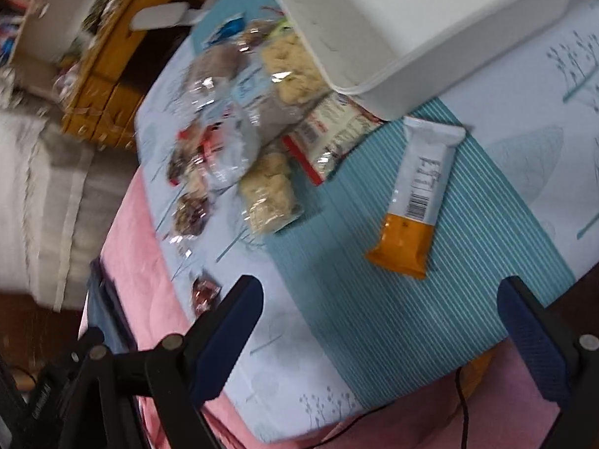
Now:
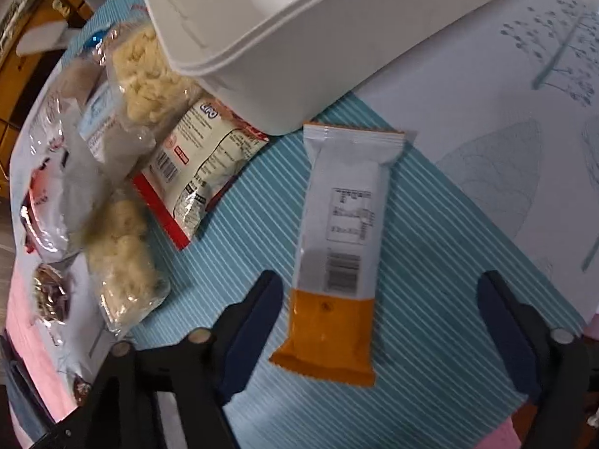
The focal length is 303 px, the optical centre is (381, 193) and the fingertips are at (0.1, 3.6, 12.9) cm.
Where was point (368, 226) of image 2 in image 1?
[436, 181]
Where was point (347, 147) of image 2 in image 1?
[430, 133]
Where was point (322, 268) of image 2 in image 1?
[406, 202]
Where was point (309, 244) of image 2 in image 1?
[400, 188]
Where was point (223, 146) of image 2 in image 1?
[352, 125]
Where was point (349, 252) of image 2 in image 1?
[423, 195]
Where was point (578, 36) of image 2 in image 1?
out of view
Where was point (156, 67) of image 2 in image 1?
[301, 66]
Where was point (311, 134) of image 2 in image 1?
[408, 122]
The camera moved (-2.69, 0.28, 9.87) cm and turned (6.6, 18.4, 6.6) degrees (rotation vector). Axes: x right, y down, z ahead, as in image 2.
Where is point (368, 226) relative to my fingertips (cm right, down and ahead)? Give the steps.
In image 1: (436, 181)
Lens distortion: small
Corrected for the turn = (436, 181) rotated by (-6.6, -18.4, -6.6) degrees = (338, 216)
Disparity in x = 338 - 368 = -30 px
Pixels from centre = 338 - 381 = -43 px
Depth = (focal length * move right - pixels from centre * move ahead) / disparity = (303 * (-2.69) - (-43) * 9.87) / (-30) = (-815.07 - (-424.41)) / (-30) = -390.66 / (-30) = 13.0 cm
Right of the camera = (x - centre x) * depth / focal length = (368 - 381) * 13.0 / 303 = -0.6 cm
Down from the camera = (y - centre y) * depth / focal length = (226 - 193) * 13.0 / 303 = 1.4 cm
Offset = (right, down, depth) - fingertips = (-0.6, 1.4, 13.0) - (0.1, 3.6, 12.9) = (-0.7, -2.2, 0.1) cm
Between the fingers? no
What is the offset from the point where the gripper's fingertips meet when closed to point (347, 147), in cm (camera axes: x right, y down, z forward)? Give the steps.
In image 1: (430, 133)
Lens distortion: too large to triangulate
Estimated depth ~ 14.8 cm
Right of the camera = (x - centre x) * depth / focal length = (347 - 381) * 14.8 / 303 = -1.7 cm
Down from the camera = (y - centre y) * depth / focal length = (147 - 193) * 14.8 / 303 = -2.2 cm
Offset = (right, down, depth) - fingertips = (-1.7, -2.2, 14.8) - (0.1, 3.6, 12.9) = (-1.8, -5.8, 1.9) cm
Between the fingers? no
